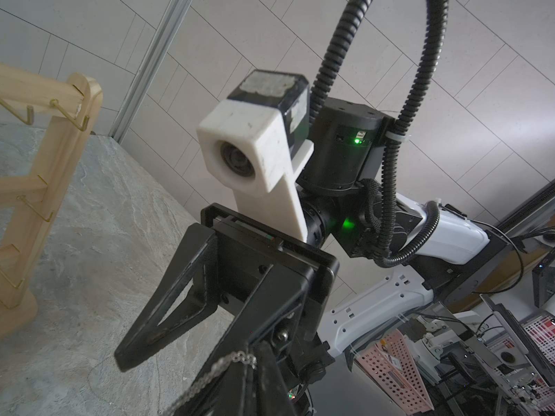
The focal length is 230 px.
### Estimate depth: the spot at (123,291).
About 36.7 cm

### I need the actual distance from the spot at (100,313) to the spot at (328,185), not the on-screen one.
About 36.5 cm

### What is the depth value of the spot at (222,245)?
About 15.6 cm

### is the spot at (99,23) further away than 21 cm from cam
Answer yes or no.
Yes

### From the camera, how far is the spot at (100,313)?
About 31.7 cm

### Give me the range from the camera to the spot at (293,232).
About 15.3 cm

